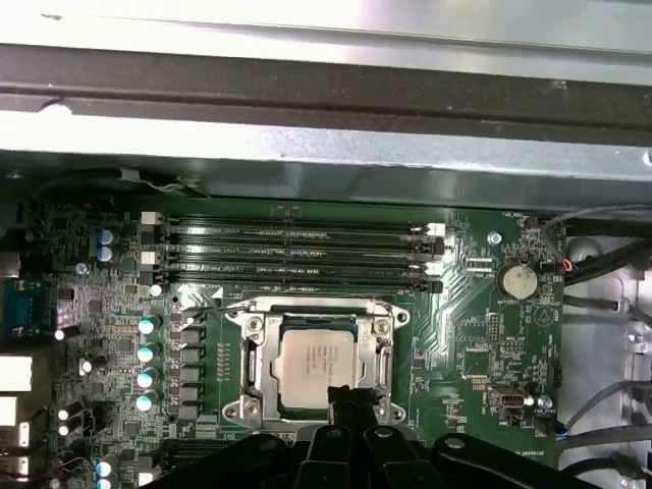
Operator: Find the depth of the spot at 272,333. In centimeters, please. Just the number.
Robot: 21.6
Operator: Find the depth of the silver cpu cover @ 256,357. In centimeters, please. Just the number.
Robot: 21.8
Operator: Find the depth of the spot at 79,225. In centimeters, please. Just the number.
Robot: 21.7
